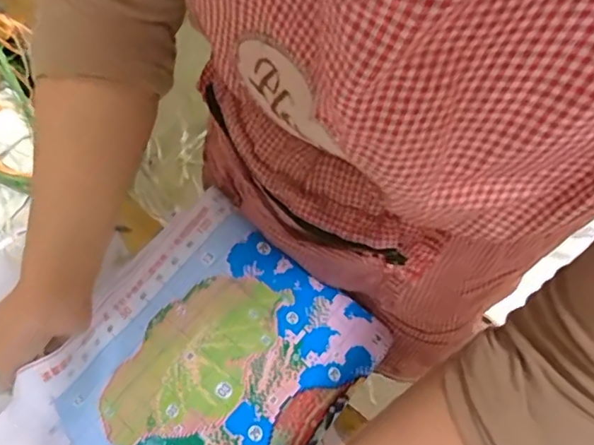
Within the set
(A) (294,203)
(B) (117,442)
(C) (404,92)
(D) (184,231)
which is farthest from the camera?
(D) (184,231)

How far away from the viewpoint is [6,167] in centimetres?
52.1

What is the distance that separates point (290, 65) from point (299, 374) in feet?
0.967

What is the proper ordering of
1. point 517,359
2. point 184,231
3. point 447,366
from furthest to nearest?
point 184,231 → point 447,366 → point 517,359

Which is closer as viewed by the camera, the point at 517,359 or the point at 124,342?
the point at 517,359

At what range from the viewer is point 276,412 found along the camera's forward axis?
1.442 ft

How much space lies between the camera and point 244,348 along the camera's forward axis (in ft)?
1.505

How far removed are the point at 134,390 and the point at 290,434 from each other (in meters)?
0.142

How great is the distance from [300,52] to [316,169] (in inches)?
4.43

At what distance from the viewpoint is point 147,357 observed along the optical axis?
0.453m

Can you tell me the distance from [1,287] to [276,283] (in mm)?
287

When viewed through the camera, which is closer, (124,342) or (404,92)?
(404,92)

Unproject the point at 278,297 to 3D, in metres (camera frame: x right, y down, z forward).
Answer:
(-0.021, 0.072, 0.489)

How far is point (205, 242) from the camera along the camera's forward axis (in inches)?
19.82

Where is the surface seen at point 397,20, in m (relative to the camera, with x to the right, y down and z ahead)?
(0.028, -0.060, 0.168)

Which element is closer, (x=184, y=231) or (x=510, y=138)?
(x=510, y=138)

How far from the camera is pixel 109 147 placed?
336mm

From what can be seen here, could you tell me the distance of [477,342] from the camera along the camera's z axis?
0.325 m

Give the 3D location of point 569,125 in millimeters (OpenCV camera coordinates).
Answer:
(92, -33, 205)

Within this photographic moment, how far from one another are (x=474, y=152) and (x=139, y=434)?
353mm

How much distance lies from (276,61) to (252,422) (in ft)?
0.986

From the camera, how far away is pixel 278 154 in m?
0.360

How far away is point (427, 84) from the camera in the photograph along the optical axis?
0.651 ft
